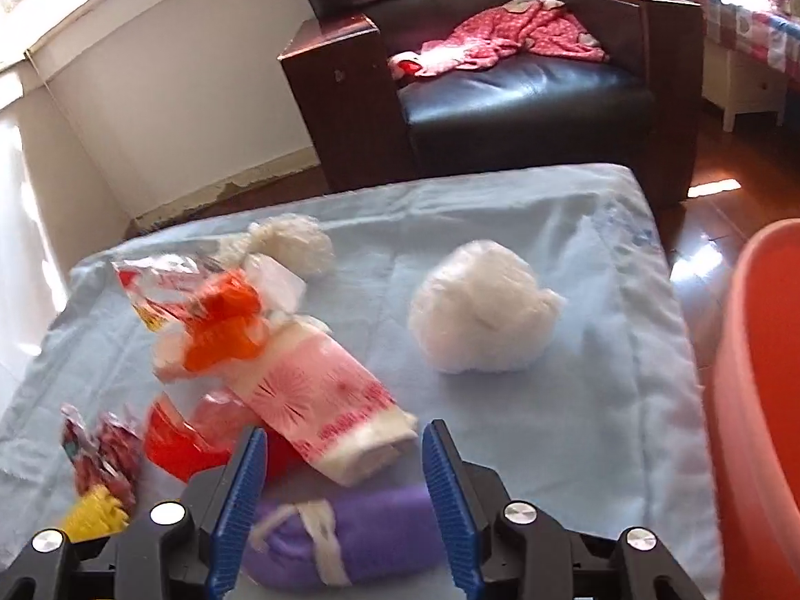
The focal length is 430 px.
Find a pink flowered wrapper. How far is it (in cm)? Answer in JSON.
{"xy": [305, 384], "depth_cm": 17.9}
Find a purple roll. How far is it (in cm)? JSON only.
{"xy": [355, 536], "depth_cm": 14.3}
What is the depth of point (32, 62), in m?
1.013
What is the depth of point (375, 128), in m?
0.723
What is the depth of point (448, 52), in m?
0.847
